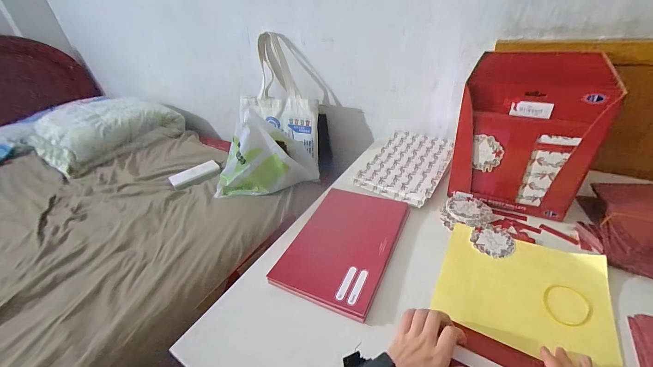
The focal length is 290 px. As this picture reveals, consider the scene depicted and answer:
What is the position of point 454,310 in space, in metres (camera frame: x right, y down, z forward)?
(0.184, 0.182, 0.409)

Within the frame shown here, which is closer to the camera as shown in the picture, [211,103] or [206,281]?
[206,281]

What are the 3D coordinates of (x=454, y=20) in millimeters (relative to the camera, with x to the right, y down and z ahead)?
(300, -383, 667)

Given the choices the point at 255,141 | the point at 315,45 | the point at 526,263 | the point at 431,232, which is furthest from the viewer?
the point at 315,45

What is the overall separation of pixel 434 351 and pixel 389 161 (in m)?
0.459

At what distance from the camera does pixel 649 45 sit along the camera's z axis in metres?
0.517

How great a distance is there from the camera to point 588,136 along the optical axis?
43.1 cm

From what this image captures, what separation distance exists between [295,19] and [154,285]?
2.772ft

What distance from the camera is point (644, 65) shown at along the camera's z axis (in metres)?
0.532

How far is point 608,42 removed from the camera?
545 millimetres

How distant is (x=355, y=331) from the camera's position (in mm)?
400

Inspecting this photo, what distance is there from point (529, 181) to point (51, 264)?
110.9cm

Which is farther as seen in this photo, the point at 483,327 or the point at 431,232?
the point at 431,232

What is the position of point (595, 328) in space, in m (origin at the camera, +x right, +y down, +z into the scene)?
(0.349, 0.190, 0.372)

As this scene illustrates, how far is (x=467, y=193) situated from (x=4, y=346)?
967 mm

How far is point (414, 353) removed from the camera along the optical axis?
1.117ft

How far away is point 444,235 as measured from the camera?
553mm

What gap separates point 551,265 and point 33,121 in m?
1.752

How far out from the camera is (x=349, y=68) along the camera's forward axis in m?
0.880

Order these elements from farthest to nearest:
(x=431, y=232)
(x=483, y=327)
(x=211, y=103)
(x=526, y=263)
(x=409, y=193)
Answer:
(x=211, y=103) > (x=409, y=193) > (x=431, y=232) > (x=526, y=263) > (x=483, y=327)

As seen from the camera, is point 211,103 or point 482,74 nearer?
point 482,74

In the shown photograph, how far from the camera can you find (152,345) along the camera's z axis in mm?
571

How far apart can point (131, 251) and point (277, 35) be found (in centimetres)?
77.5
